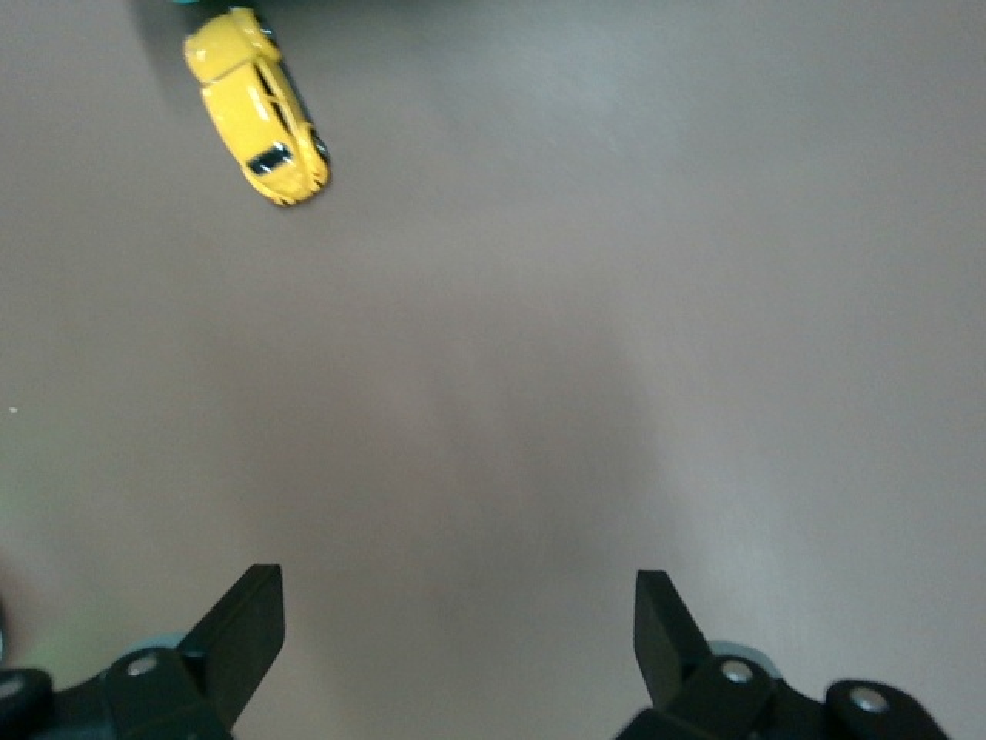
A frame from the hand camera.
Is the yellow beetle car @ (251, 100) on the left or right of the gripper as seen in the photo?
left

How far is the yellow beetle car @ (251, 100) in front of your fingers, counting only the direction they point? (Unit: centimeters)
18.2

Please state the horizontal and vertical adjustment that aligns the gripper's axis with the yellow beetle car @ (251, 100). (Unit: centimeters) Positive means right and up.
-12.6, 20.0

